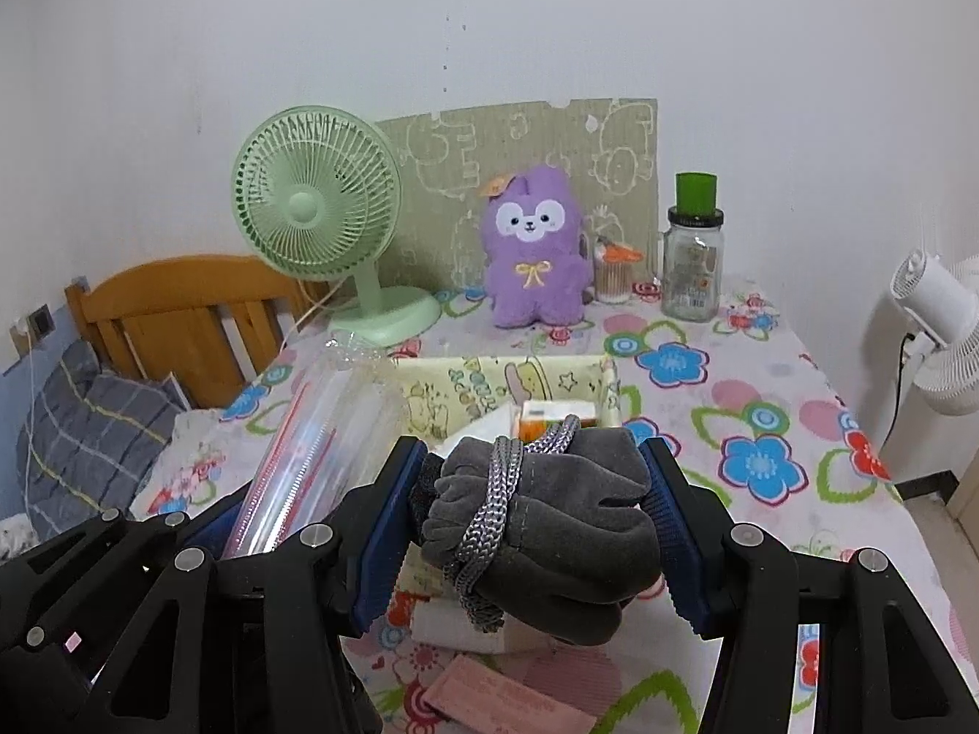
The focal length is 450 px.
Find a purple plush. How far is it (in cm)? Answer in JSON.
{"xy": [532, 229], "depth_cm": 57.2}
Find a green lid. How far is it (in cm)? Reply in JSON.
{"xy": [694, 186], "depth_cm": 49.2}
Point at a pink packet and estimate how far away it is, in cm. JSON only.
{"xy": [471, 684], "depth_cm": 19.8}
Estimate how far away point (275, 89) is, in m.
0.575
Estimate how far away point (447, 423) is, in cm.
36.5
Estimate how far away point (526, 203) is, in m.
0.588
